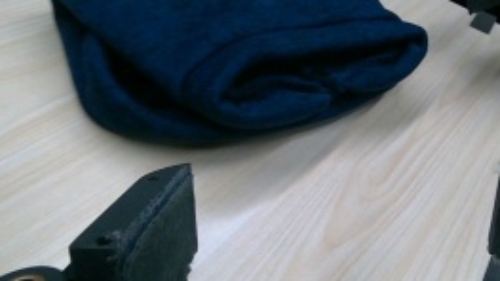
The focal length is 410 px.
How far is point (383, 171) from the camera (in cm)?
24.0
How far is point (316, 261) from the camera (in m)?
0.190
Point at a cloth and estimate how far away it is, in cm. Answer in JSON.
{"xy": [229, 40], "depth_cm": 21.2}
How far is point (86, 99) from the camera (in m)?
0.217
